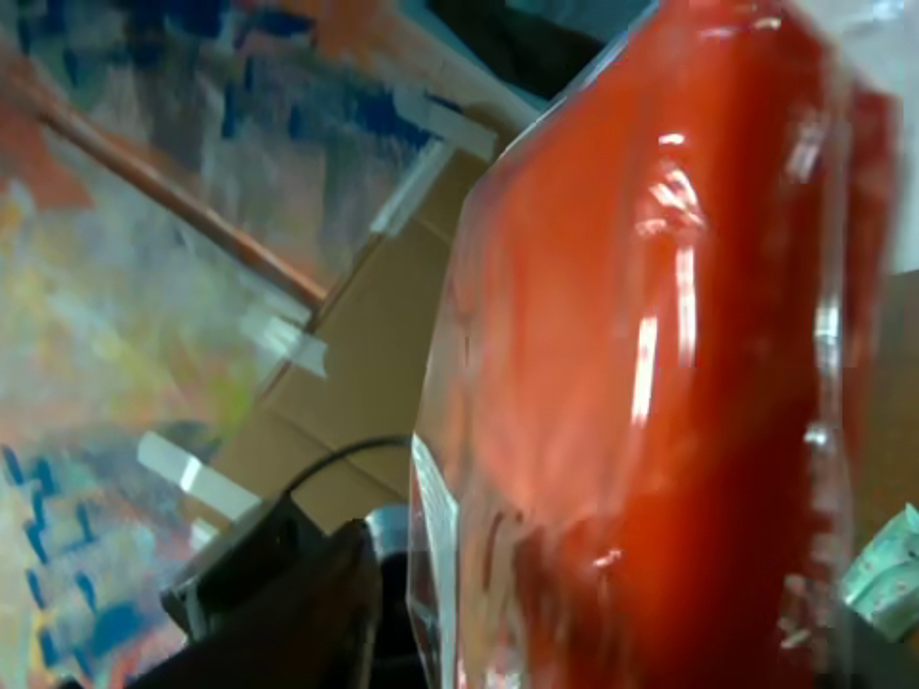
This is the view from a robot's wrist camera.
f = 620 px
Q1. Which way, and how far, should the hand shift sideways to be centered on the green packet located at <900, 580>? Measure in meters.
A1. Right by 0.256 m

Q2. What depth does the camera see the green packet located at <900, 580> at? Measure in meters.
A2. 0.429 m

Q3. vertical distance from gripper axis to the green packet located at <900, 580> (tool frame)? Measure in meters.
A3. Down by 0.258 m

